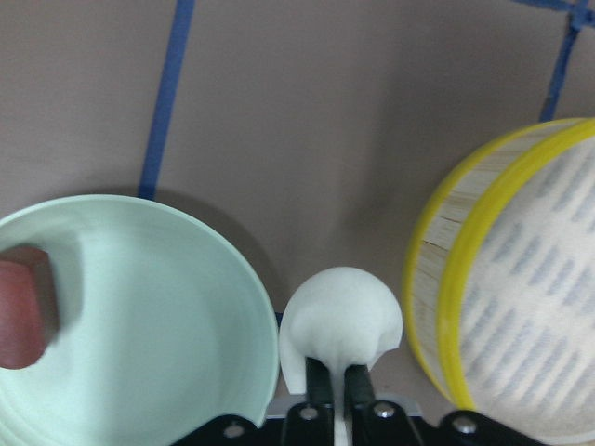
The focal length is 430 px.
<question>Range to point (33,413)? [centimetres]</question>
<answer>The depth is 27.0 cm.</answer>
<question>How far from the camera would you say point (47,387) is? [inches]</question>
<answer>That's 10.6 in.</answer>
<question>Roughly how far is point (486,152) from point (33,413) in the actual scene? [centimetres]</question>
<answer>31.9 cm or so.</answer>
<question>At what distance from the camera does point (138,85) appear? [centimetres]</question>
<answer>Somewhere near 25.9 cm.</answer>
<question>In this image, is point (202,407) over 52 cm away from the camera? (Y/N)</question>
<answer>N.</answer>
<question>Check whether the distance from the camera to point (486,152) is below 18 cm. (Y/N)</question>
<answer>N.</answer>
